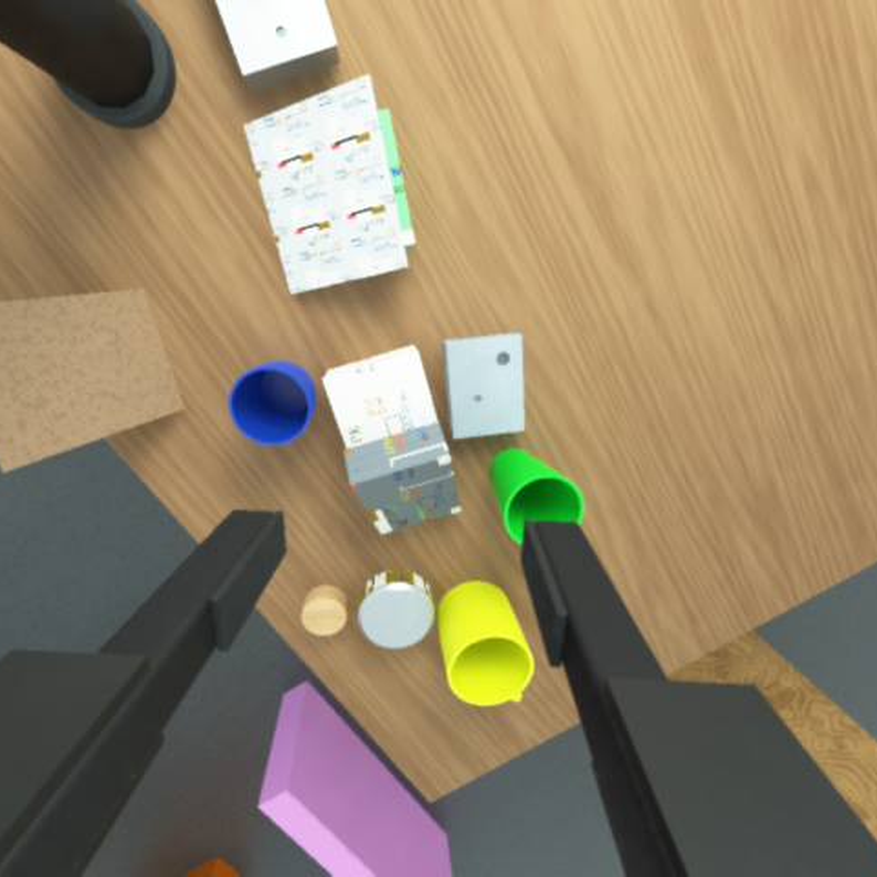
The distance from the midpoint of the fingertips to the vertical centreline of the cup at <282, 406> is 98 mm.
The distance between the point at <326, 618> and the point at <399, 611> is 83 mm.
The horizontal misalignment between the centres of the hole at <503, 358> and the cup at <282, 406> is 212 mm.
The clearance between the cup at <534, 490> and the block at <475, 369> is 24 mm.
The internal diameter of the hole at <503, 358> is 14 mm.
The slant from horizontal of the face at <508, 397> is 0°.
